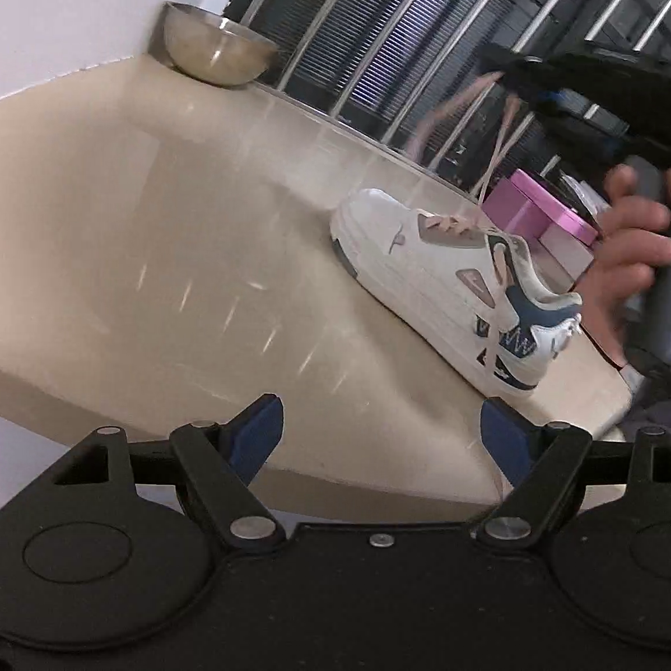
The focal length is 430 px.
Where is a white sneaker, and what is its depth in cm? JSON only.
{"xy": [465, 286], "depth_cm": 32.3}
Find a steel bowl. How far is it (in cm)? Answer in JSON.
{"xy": [219, 52], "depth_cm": 55.9}
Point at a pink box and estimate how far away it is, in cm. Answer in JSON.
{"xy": [520, 207], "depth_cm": 89.8}
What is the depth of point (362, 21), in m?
0.766
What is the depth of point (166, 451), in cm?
8.3
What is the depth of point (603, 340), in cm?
64.6
